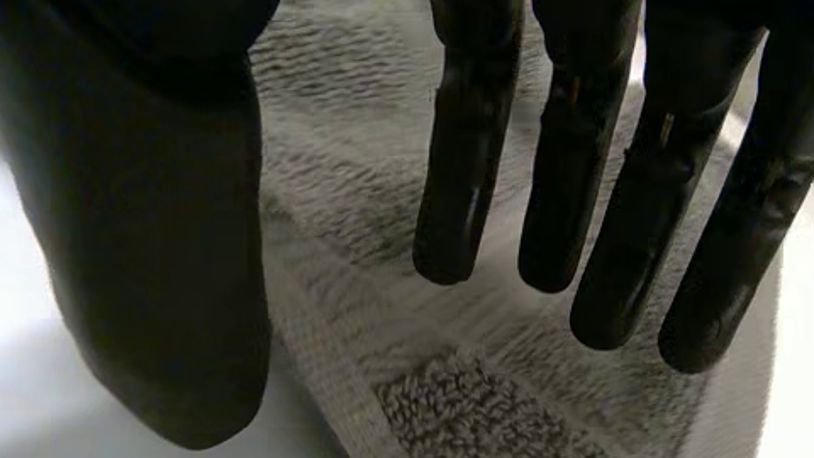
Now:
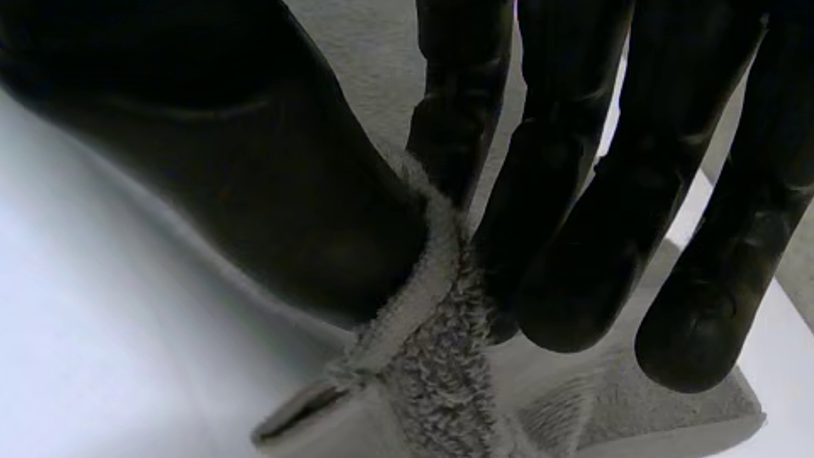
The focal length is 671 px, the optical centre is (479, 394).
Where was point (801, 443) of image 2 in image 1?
out of view
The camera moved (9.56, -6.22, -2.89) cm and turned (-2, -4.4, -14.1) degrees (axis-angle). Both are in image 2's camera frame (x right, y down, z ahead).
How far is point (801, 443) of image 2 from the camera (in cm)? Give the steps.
In image 1: out of view, so can't triangulate
Depth by eye ≈ 46.5 cm
